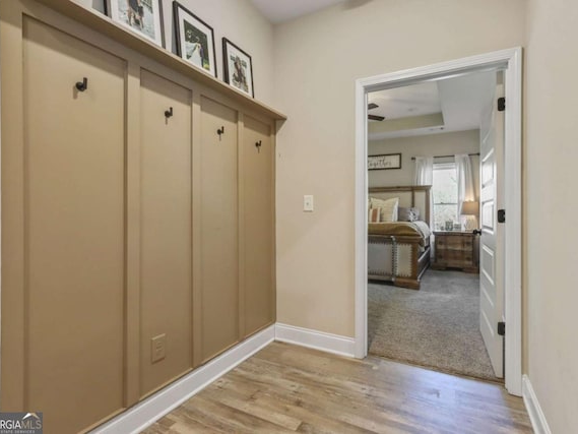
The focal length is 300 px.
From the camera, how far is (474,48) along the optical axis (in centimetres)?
176

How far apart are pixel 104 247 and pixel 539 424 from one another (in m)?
2.10

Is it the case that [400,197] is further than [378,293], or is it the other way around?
[400,197]

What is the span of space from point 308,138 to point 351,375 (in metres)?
1.68

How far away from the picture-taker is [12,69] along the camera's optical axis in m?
1.05

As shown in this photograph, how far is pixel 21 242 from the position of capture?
3.55 ft

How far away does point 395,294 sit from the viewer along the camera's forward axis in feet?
12.0

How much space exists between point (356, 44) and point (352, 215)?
1.23m

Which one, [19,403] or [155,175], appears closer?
[19,403]

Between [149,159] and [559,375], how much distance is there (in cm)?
196

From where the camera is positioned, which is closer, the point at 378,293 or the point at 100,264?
the point at 100,264

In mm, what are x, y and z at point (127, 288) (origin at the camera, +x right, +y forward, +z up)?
(-736, 1413, -326)

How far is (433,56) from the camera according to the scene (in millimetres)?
1883

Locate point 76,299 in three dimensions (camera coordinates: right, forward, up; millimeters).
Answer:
(-848, 1246, -330)

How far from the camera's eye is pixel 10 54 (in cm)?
105

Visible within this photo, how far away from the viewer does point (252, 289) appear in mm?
2247

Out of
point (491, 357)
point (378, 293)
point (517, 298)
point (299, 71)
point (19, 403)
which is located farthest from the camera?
point (378, 293)

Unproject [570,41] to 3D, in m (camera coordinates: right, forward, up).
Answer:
(0.96, 0.98, 0.60)

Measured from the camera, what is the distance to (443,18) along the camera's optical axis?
1.85 m

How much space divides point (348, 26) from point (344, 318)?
212cm

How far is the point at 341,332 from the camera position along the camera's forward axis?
2.19 m

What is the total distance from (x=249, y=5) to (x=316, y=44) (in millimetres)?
562

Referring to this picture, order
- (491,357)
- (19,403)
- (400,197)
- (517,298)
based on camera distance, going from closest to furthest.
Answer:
(19,403)
(517,298)
(491,357)
(400,197)
